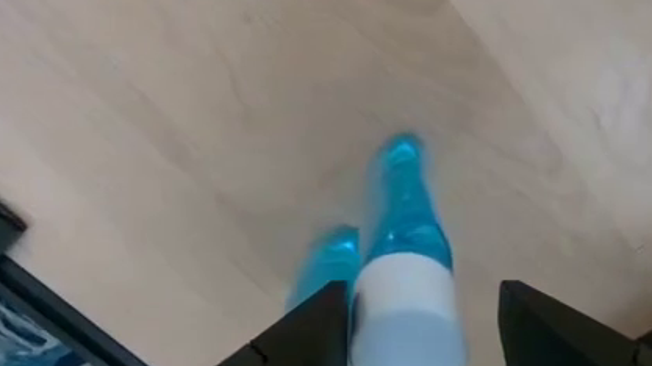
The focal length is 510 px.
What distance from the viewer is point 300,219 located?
0.188 m

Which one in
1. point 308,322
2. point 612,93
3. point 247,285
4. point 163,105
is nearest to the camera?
point 308,322

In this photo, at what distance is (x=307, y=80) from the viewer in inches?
6.63

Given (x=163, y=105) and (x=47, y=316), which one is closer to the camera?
(x=163, y=105)

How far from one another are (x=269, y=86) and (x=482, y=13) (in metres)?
0.072

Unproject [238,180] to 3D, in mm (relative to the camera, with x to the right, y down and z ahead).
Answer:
(-31, -1, 185)

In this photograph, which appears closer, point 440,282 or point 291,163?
point 440,282

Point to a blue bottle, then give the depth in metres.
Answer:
(401, 219), 0.119 metres

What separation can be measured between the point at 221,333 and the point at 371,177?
9.6cm

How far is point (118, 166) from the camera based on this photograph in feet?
0.623

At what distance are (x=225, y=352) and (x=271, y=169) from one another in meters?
0.088

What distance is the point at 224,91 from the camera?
17.4 cm

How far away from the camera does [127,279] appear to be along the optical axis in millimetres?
208

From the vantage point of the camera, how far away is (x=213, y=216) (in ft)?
0.630

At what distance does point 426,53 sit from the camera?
15.9 cm

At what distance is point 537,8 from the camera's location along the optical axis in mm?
149

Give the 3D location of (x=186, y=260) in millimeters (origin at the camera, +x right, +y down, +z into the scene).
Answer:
(-54, 31, 201)

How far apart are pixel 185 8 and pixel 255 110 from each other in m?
0.038
